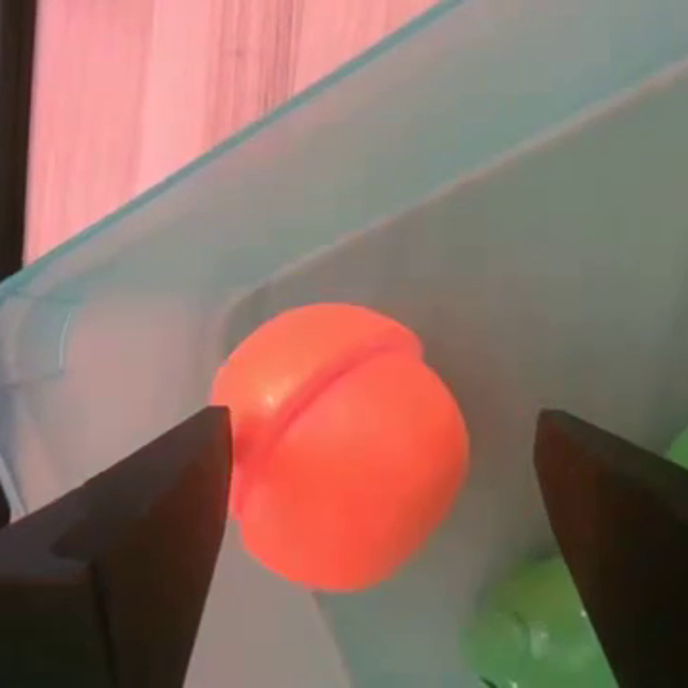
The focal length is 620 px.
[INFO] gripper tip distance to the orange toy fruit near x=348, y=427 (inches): 0.4
